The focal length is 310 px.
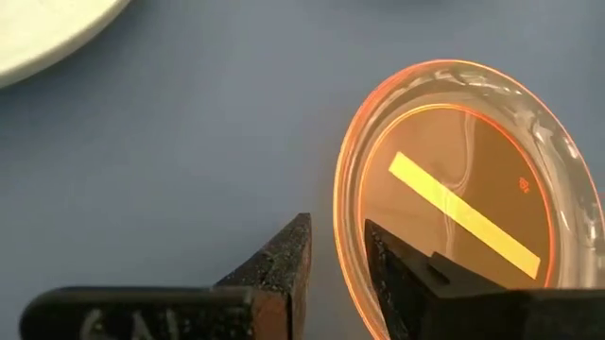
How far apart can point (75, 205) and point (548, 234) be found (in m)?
0.21

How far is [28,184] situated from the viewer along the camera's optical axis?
0.10 metres

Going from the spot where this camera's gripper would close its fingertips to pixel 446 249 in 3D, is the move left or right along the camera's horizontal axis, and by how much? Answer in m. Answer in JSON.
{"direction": "right", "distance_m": 0.053}

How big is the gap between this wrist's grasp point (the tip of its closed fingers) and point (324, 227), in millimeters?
18

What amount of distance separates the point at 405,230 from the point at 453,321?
82mm

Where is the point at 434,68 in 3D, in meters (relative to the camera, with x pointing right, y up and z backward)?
(0.063, 0.050, -0.147)

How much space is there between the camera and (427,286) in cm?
6.0

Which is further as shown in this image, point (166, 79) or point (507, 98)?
point (507, 98)

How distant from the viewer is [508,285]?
14.2 centimetres

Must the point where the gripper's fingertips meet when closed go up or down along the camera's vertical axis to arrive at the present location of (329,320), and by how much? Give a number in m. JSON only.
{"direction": "down", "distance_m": 0.039}

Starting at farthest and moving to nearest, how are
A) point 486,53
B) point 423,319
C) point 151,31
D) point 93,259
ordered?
1. point 486,53
2. point 151,31
3. point 93,259
4. point 423,319

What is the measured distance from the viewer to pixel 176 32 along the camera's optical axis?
4.90 inches

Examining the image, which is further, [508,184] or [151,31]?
[508,184]

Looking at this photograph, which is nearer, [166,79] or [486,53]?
[166,79]

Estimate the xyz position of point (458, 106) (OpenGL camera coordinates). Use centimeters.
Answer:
(7.7, 3.3, -15.2)

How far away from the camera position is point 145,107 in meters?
0.12

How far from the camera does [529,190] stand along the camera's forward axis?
0.16m

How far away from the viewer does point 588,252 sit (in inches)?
6.06

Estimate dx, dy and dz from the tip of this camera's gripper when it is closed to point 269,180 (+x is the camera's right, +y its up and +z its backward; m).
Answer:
(-0.024, 0.015, -0.015)

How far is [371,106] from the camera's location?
136 mm

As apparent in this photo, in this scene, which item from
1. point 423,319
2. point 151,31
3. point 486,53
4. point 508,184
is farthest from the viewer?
point 486,53

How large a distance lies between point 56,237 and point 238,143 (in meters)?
0.07

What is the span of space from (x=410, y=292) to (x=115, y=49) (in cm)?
13.0

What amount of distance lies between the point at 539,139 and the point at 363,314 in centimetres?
13.1

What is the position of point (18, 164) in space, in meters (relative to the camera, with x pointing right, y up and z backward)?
(-0.093, 0.003, -0.099)

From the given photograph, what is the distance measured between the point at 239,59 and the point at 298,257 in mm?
93

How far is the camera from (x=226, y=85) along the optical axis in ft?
0.41
